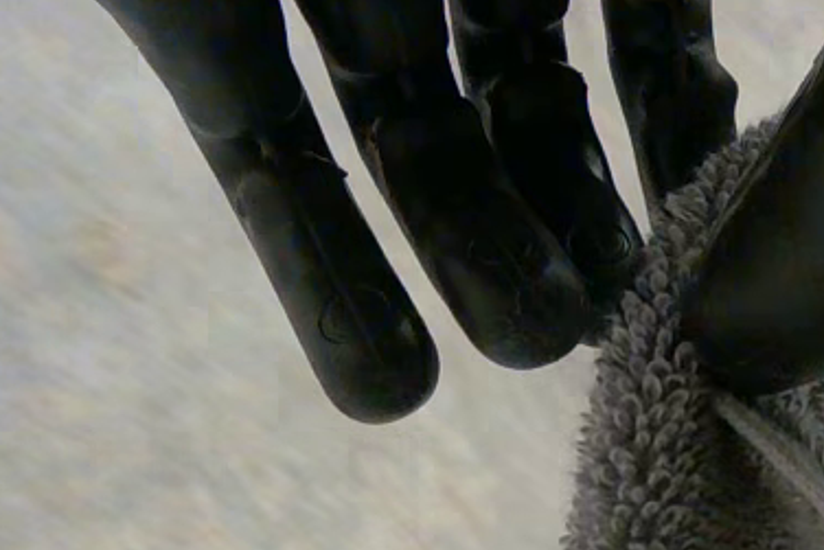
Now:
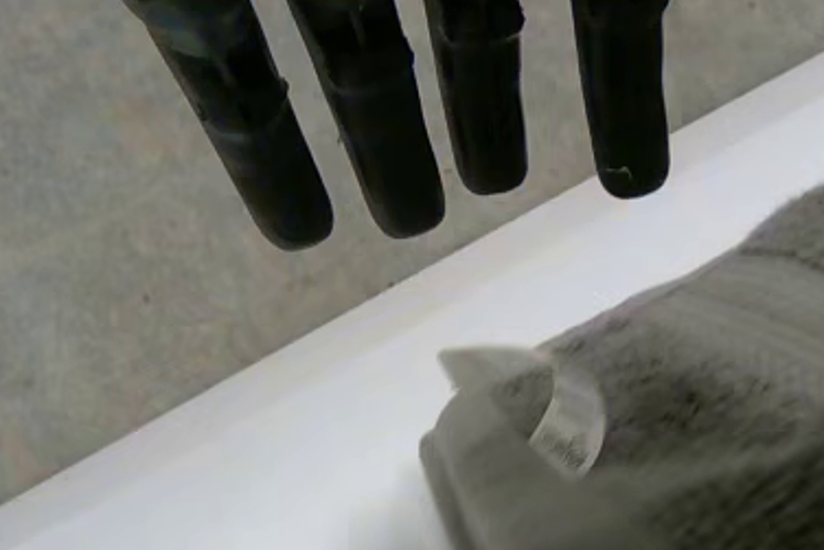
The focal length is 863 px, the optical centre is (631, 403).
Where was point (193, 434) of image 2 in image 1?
out of view
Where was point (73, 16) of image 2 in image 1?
[149, 537]
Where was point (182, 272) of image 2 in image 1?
out of view
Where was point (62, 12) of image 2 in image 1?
[140, 535]
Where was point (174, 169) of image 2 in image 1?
out of view
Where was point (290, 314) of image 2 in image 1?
out of view
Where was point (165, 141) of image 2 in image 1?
out of view
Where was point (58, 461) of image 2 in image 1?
out of view
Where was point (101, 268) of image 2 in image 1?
out of view
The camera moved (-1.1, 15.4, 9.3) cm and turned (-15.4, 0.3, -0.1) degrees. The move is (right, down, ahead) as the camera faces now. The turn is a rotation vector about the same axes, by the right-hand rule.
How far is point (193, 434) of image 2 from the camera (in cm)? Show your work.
Match in image 1: out of view, so can't triangulate
Depth: about 48.7 cm
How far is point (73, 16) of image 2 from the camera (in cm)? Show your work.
Match in image 1: (149, 537)
Lens distortion: small
Without the rotation = (149, 537) rotated by (15.4, -0.3, 0.1) degrees = (146, 303)
Parallax in y = 303 - 16 = 287 px
Pixels from centre = 303 - 403 = -100 px
Depth = (focal length * move down - pixels from centre * move ahead) / parallax = (863 * 15.4 - (-100) * 9.3) / 287 = (13290.2 - (-930)) / 287 = 14220.2 / 287 = 49.5 cm
